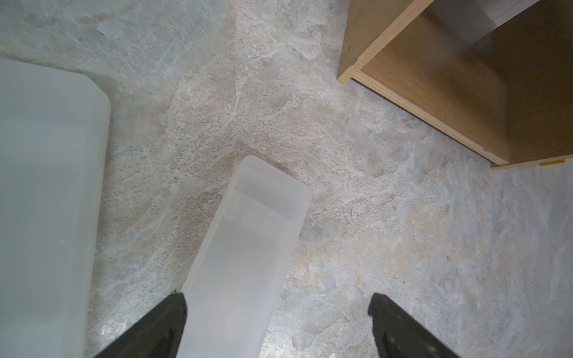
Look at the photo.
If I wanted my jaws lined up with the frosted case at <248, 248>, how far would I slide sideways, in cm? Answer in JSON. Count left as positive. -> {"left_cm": 2.4}
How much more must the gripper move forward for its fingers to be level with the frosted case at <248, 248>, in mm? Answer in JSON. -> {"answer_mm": 53}
